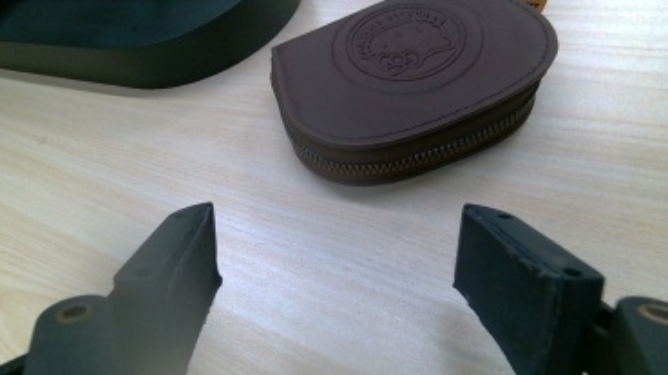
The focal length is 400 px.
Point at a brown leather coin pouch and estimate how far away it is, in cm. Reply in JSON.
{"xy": [404, 84], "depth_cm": 15.1}
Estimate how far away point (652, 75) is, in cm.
15.7
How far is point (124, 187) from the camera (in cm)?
19.7
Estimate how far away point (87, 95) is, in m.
0.248
